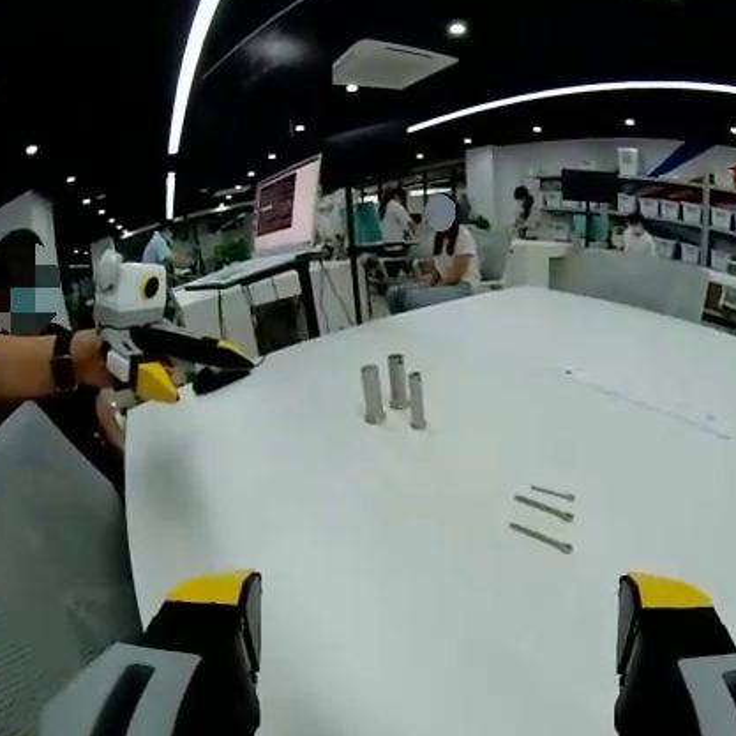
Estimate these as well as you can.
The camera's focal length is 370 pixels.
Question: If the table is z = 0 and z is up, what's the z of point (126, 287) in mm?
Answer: 211 millimetres.

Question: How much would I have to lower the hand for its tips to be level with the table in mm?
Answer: 96 millimetres.

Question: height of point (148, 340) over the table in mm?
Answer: 149 millimetres.

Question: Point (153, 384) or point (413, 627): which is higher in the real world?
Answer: Point (153, 384).

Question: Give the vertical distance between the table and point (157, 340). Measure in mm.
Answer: 146 millimetres.

